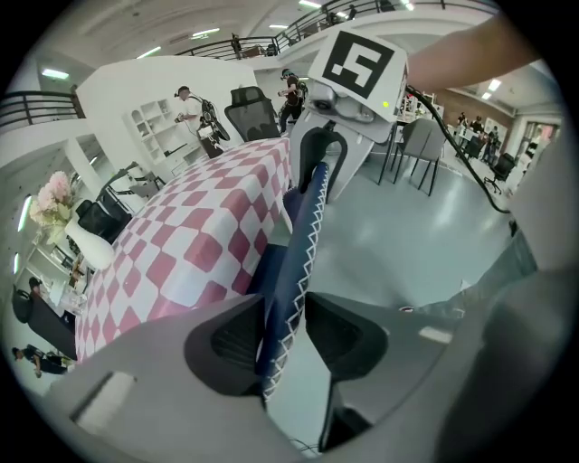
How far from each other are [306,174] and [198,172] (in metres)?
0.556

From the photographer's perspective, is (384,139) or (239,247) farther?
(239,247)

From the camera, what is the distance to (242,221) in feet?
1.108

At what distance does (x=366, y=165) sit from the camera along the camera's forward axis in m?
1.636

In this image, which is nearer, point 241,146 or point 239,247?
point 239,247

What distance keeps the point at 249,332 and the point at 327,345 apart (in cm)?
4.8

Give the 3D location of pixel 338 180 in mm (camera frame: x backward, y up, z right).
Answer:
(-160, 61, 68)

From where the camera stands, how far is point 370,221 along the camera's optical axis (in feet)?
3.576

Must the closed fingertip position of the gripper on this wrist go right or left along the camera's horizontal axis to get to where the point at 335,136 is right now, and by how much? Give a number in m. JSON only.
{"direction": "right", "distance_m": 0.054}

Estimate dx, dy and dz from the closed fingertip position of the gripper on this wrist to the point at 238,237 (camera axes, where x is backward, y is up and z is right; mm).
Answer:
(-218, 31, -123)

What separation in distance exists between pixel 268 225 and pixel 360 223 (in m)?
0.941

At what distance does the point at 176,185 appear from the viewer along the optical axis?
0.488m

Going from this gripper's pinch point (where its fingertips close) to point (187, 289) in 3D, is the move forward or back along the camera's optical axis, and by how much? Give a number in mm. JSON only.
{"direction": "forward", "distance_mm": 90}

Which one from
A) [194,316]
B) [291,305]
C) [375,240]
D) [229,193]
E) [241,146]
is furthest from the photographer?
[375,240]

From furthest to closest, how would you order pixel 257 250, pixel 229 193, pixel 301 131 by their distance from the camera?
pixel 257 250
pixel 229 193
pixel 301 131

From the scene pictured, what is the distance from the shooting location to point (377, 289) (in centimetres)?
75.2

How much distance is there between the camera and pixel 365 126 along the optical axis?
11.5 centimetres

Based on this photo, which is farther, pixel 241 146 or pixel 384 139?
pixel 241 146

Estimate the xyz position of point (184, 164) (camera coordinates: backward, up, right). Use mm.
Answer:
(-2156, 1259, -1962)

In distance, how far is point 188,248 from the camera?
22.8cm

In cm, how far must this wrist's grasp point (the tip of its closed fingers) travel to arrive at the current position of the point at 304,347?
83.6

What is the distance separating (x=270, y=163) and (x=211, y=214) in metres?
0.279

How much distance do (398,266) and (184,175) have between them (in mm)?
1443

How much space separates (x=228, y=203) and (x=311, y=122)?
23.8 centimetres

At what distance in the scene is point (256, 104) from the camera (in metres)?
1.045

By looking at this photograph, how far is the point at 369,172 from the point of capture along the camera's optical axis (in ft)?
5.004

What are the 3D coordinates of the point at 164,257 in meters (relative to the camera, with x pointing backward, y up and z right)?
(-0.224, -0.060, -0.249)
